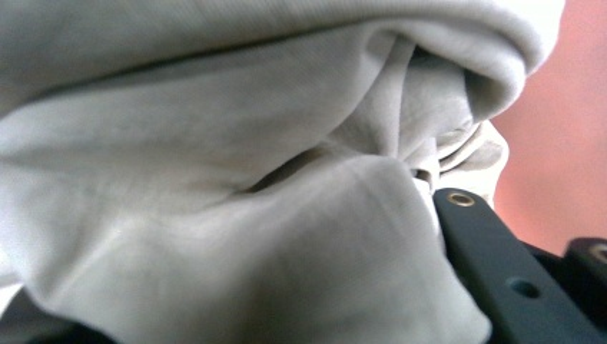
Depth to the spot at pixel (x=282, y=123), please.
2.8 in
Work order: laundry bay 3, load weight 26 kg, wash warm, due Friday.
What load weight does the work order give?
The work order gives a load weight of 26 kg.
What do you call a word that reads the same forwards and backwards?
A word that reads the same in both directions is called a palindrome.
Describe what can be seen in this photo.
A bunched-up, pale grey cloth fills most of the view, with loose folds running across it. Dark gripper parts with round holes show at the lower right, and a plain reddish surface is visible behind them.
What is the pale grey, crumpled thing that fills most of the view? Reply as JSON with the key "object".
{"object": "cloth"}
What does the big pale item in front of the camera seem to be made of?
Soft fabric
